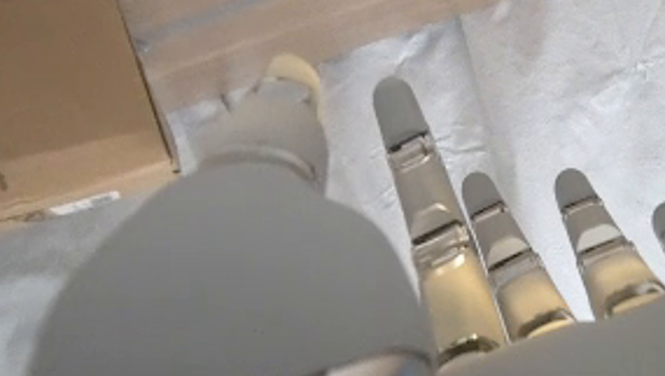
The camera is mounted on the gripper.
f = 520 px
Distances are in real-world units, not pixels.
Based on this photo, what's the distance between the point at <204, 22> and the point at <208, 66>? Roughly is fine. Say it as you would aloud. One hundred twenty-two millimetres
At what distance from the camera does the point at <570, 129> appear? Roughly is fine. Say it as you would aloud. Five hundred forty-six millimetres
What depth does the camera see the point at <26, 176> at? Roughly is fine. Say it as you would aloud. Two hundred fifty-four millimetres
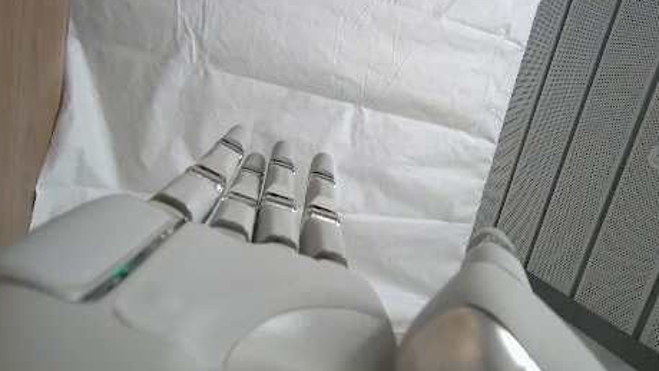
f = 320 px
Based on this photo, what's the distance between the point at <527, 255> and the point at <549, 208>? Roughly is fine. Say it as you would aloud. Two hundred four millimetres
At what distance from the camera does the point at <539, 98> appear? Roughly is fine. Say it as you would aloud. One thousand three hundred seventy-four millimetres
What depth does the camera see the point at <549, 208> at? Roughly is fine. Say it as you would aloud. One thousand two hundred eighty-nine millimetres
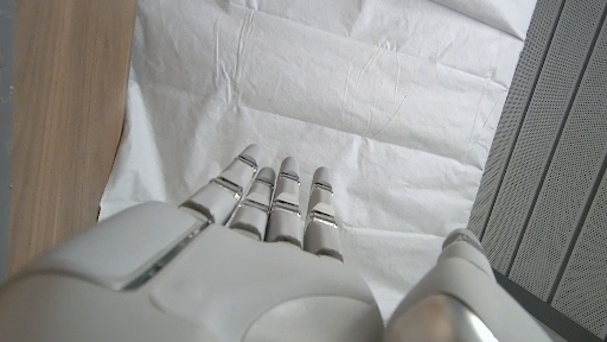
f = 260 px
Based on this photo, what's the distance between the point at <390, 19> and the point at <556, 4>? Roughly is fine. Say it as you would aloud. One thousand two hundred sixty-eight millimetres
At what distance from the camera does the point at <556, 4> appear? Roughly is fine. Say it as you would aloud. One thousand one hundred eighty-seven millimetres
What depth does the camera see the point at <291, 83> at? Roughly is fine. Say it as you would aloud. Five hundred sixty-nine millimetres
